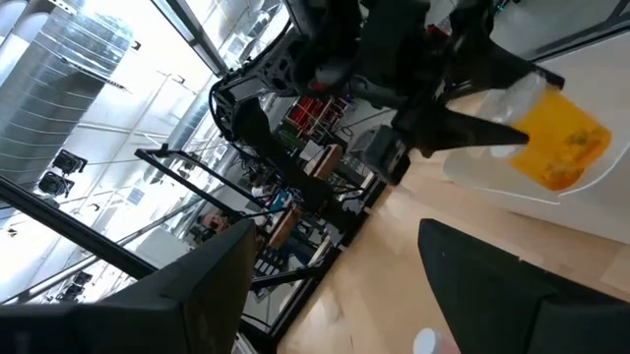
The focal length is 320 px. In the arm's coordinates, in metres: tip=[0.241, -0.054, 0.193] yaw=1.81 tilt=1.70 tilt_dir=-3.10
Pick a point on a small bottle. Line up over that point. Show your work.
Small bottle: pixel (569, 139)
Going straight down, the gripper lands: below the picture
Offset right in the picture ≈ 0.123 m
Offset up in the picture ≈ 0.124 m
Picture right, in the arm's axes = (cos(yaw), sin(yaw)) = (cos(1.81), sin(1.81)) = (-0.237, 0.972)
Picture up, in the arm's axes = (-sin(yaw), cos(yaw)) = (-0.972, -0.237)
Move = offset right * picture right + offset up * picture up = 0.123 * (-0.237, 0.972) + 0.124 * (-0.972, -0.237) = (-0.150, 0.090) m
Goal = tip + move = (0.241, -0.054) + (-0.150, 0.090) = (0.091, 0.036) m
Distance to move = sqrt((-0.150)^2 + 0.090^2) = 0.175 m
Lined up to begin with (within 0.02 m)? 0.175 >= 0.02, so no
